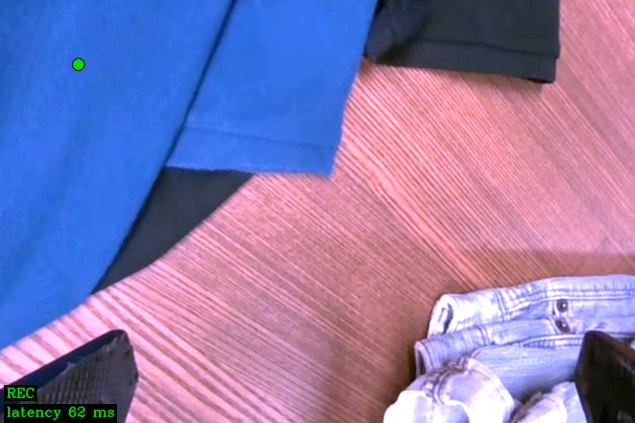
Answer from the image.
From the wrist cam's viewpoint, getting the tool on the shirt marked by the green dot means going up.
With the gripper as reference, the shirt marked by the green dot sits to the left.
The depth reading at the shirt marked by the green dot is 17 cm.
